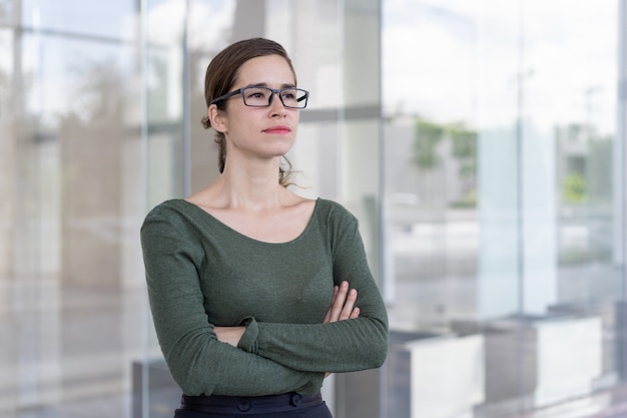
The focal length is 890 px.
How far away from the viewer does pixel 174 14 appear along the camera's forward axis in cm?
462

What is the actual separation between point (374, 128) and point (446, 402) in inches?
71.5

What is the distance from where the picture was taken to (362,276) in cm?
216

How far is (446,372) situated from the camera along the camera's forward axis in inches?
223

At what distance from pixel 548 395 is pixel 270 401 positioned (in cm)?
469

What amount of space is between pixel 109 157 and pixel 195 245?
11.1ft

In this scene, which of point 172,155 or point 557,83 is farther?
point 557,83

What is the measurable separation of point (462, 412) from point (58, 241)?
2.74m

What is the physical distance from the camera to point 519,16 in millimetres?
6598

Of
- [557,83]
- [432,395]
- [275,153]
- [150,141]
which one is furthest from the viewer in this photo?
[557,83]

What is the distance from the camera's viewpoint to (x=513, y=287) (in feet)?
21.9

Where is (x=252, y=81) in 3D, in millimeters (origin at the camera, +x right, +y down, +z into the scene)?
(-136, -286, 2008)

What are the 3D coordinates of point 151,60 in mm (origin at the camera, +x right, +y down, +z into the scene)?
(-851, -780, 4699)

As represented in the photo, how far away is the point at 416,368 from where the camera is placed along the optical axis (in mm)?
5414

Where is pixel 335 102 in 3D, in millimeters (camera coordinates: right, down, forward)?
(122, -603, 5078)

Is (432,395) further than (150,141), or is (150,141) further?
(432,395)

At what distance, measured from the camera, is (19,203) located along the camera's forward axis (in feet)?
15.4

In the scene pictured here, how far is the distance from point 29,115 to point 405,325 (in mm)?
2947

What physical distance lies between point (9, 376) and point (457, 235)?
3.37 metres

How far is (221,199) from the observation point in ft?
6.86

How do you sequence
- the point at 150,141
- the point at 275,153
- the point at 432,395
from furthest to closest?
the point at 432,395 > the point at 150,141 > the point at 275,153

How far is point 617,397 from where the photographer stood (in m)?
6.09

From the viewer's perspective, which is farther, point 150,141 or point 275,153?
point 150,141
